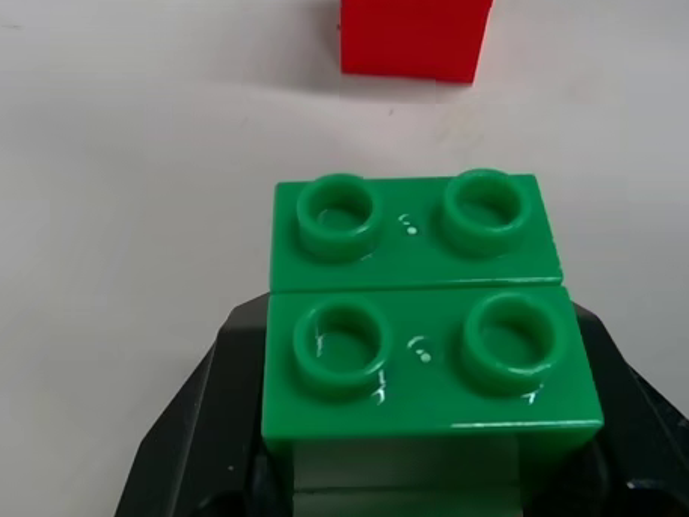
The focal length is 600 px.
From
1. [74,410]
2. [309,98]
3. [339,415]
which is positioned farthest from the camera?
[309,98]

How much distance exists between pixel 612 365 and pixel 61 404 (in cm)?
8.9

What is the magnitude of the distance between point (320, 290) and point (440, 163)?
0.220 ft

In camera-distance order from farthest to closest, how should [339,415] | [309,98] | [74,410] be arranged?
[309,98] → [74,410] → [339,415]

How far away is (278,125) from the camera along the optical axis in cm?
13.5

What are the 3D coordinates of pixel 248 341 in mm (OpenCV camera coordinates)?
(-13, 11, 82)

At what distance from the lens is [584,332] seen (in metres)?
0.08

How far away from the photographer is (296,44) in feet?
0.48

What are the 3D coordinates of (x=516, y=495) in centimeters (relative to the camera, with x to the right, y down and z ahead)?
(2.2, 3.1, 7.6)

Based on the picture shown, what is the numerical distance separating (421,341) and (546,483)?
0.084 feet

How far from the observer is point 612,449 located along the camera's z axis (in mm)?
64

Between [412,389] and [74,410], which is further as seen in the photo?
[74,410]

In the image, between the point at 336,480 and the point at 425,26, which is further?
the point at 425,26

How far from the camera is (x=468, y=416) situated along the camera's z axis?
0.06 m

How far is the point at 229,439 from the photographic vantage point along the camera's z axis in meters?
0.07

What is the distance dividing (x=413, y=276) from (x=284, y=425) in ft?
0.08

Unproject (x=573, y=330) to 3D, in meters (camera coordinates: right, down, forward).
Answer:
(0.026, 0.008, 0.068)

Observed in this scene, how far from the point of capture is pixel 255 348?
80mm

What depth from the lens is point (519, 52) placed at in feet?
0.48

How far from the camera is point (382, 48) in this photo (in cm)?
13.2

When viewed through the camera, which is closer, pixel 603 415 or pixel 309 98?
pixel 603 415
